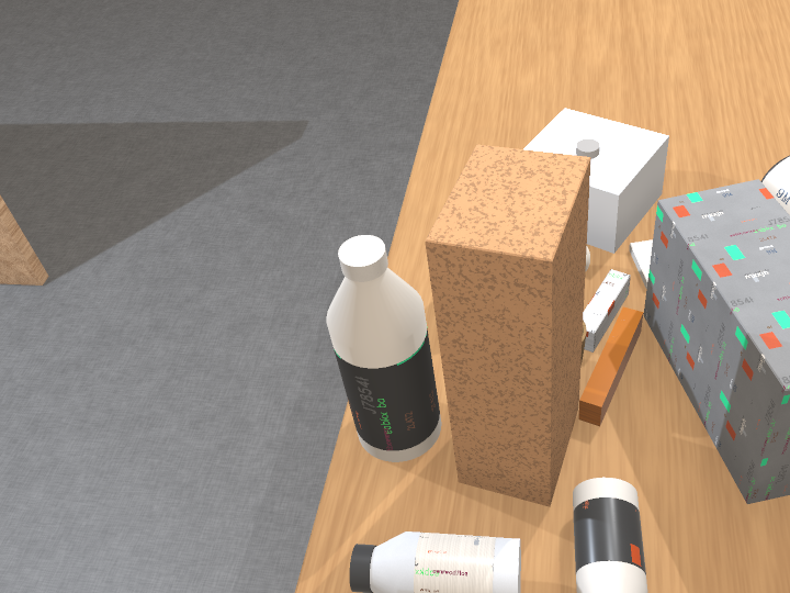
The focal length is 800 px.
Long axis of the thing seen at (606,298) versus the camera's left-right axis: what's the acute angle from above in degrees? 57 deg
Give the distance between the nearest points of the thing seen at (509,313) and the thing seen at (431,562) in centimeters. 4.5 cm
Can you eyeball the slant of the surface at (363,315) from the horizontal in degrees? 61 deg
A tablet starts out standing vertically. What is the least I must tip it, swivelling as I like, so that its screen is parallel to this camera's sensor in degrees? 44 deg
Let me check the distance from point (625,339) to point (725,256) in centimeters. 11.7 cm
